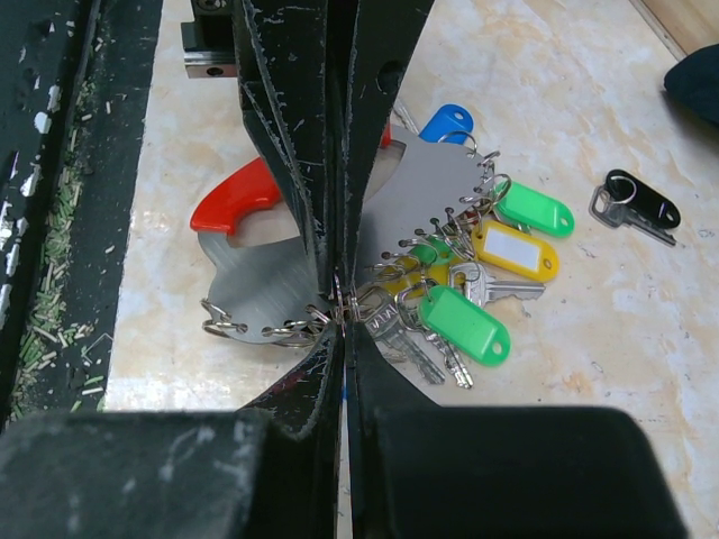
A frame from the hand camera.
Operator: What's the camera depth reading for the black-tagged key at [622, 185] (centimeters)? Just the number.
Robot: 24.7
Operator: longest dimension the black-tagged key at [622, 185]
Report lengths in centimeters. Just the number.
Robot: 4.9
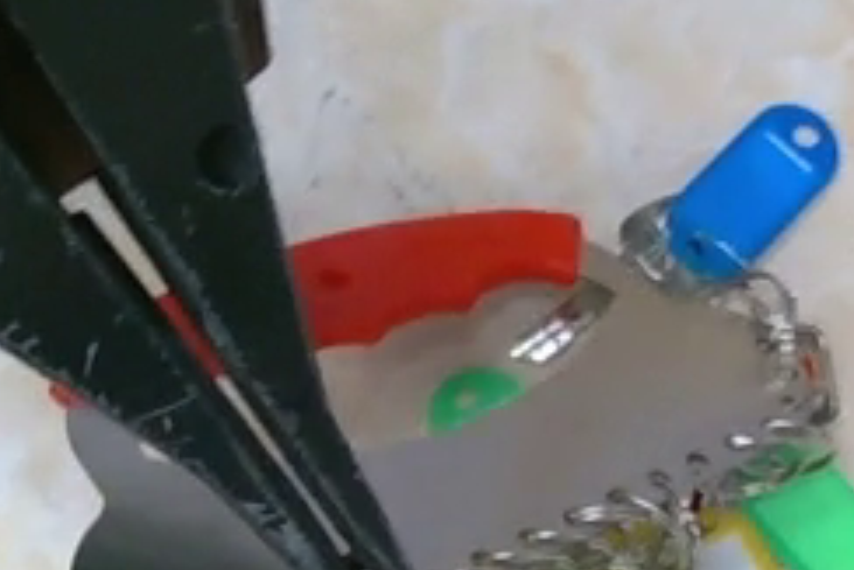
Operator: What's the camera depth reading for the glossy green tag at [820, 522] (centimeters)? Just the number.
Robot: 29.0
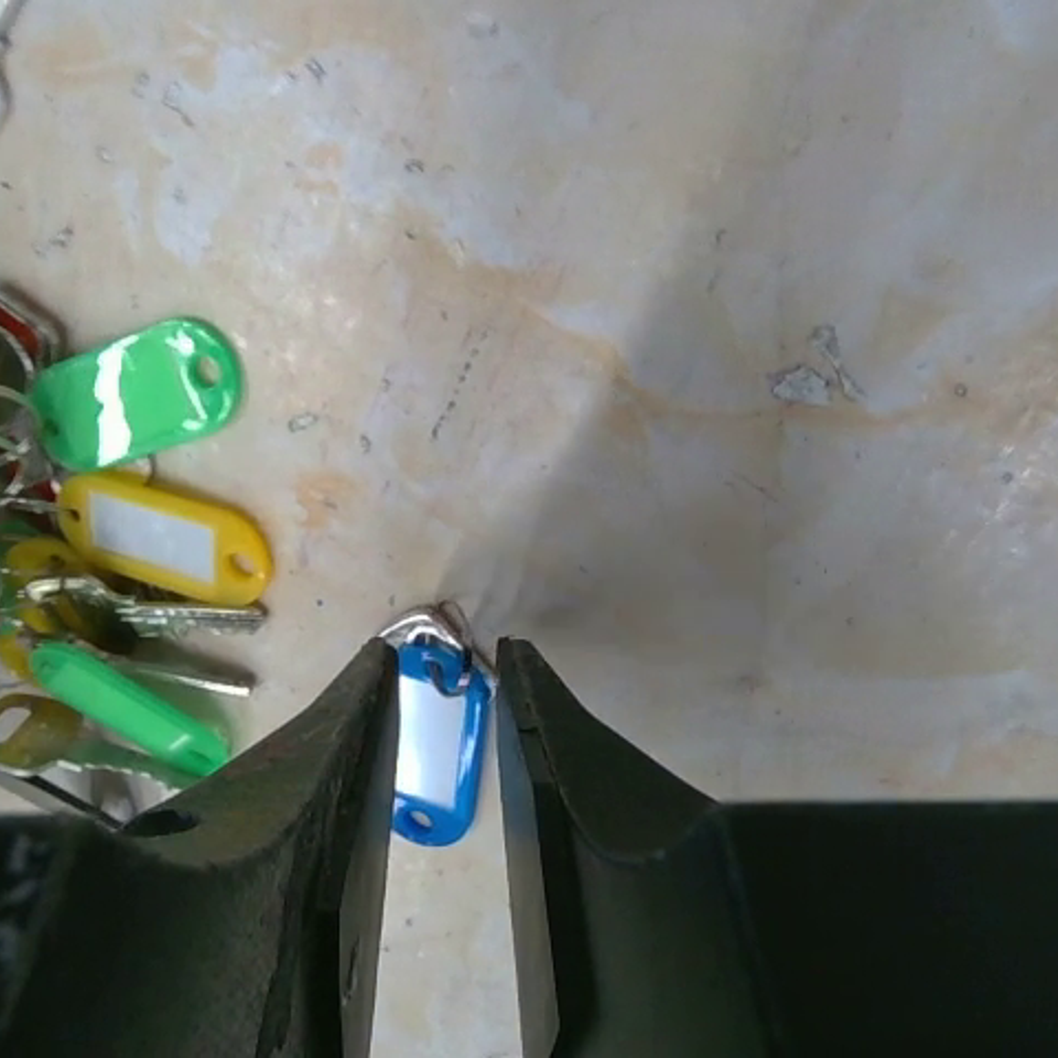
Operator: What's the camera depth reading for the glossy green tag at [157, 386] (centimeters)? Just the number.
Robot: 16.4
